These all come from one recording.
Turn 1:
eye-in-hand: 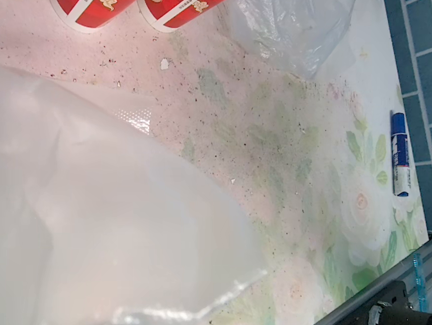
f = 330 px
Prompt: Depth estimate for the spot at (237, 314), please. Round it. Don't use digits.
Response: Thirty-seven centimetres.

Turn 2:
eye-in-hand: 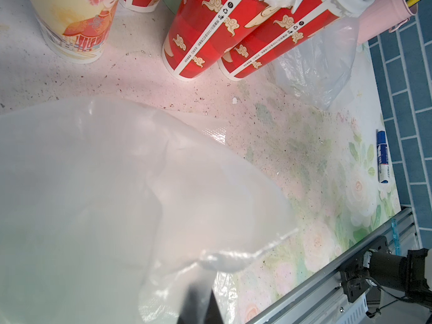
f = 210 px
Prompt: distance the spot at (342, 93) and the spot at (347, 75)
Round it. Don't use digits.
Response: Six centimetres.

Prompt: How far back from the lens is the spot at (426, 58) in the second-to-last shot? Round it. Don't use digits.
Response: Seventy-eight centimetres.

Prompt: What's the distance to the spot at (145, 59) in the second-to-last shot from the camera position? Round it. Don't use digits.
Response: Thirty-one centimetres.

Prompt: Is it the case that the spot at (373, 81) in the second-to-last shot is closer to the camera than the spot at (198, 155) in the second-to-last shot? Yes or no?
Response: No.

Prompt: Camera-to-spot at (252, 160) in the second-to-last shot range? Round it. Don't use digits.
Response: Forty-one centimetres.

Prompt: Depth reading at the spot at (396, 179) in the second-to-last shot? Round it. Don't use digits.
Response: Sixty-eight centimetres.

